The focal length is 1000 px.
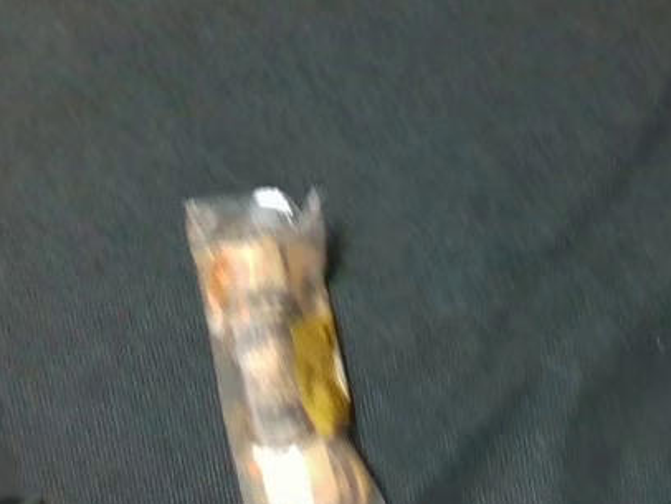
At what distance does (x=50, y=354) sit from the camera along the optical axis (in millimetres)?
359

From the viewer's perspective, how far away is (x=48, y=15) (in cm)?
35.2

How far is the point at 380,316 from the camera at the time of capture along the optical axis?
0.351 m

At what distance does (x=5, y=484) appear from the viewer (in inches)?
14.32

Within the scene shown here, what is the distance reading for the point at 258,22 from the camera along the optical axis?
347mm

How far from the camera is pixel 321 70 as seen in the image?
1.135 ft

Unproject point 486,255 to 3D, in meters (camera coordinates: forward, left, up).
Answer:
(0.345, -0.052, -0.001)

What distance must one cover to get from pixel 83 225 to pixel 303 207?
0.075m

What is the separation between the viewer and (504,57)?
34.1 centimetres

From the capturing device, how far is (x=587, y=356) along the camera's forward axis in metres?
0.343

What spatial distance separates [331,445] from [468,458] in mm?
50

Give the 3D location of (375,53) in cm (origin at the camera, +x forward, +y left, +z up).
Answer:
(34.4, -1.4, 6.7)

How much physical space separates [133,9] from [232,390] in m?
0.132

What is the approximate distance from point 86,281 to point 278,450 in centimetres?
8.9

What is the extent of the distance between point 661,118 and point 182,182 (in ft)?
0.539

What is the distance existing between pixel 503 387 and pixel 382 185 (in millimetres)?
82

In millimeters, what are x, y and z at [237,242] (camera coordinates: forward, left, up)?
(334, 32, 3)

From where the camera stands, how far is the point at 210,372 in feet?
1.167
